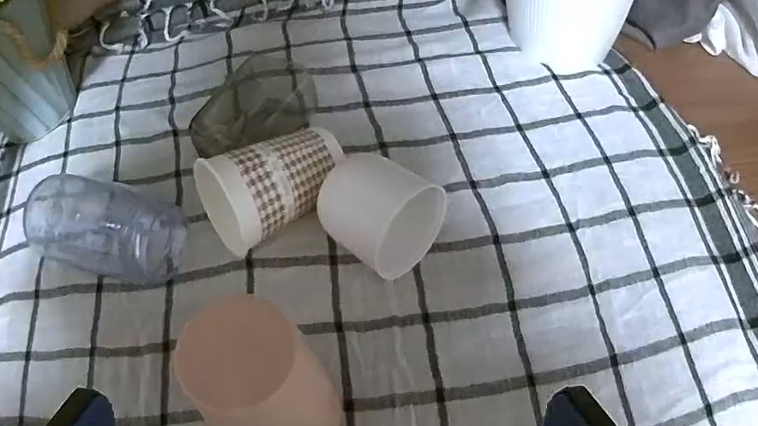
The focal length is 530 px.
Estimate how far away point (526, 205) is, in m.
0.375
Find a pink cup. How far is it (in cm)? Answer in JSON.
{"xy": [261, 388], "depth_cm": 21.6}
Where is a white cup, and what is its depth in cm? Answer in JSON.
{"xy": [380, 211], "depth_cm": 31.1}
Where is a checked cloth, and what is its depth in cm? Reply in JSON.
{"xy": [599, 257], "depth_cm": 34.2}
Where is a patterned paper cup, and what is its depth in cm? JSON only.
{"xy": [256, 188], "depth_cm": 33.5}
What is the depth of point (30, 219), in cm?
35.1
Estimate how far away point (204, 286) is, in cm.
37.1
